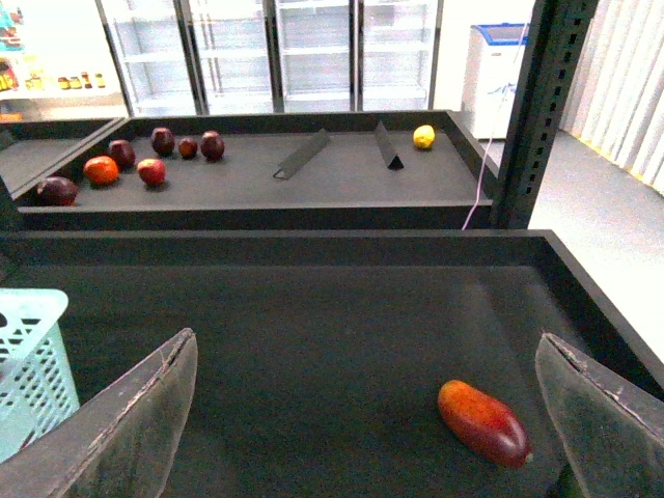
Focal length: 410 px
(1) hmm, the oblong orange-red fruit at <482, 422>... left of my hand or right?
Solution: Right
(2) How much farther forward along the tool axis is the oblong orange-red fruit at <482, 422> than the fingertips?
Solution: 23.8 cm
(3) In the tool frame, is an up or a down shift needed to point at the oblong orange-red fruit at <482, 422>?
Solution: Down
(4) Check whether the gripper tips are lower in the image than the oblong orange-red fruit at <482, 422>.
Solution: No
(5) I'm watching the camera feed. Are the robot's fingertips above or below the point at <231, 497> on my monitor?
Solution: Above
